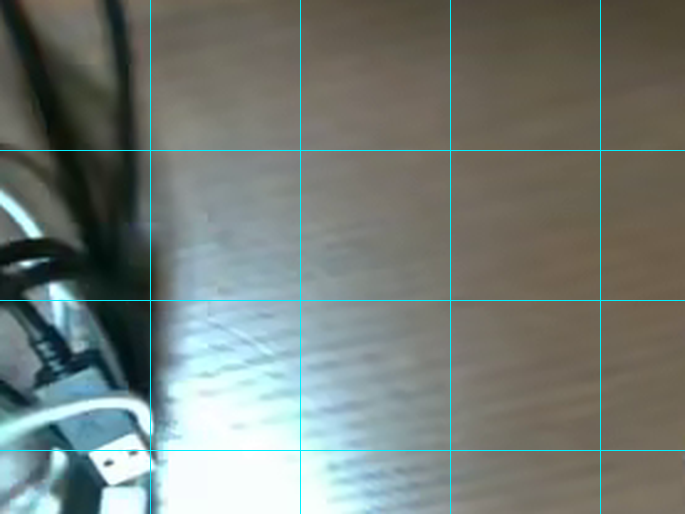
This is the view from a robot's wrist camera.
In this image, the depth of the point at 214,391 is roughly 205 millimetres.
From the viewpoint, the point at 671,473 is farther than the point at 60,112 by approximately 37 millimetres.
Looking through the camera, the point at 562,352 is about 211 millimetres away.
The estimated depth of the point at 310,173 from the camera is 195 millimetres.
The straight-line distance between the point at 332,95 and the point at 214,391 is 80 millimetres.
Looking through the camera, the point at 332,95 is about 191 millimetres away.
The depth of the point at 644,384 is 216 millimetres.
